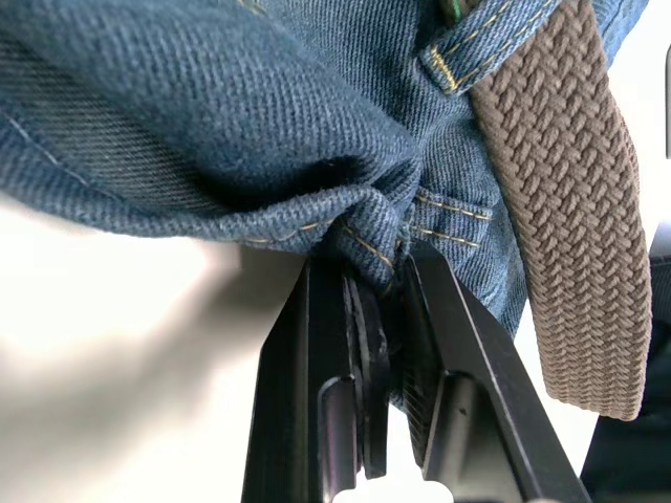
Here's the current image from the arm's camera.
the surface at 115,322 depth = 78 mm
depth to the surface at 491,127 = 97 mm
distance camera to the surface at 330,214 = 69 mm
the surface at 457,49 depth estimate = 79 mm
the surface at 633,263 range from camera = 117 mm
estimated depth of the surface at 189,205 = 72 mm
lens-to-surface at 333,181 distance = 72 mm
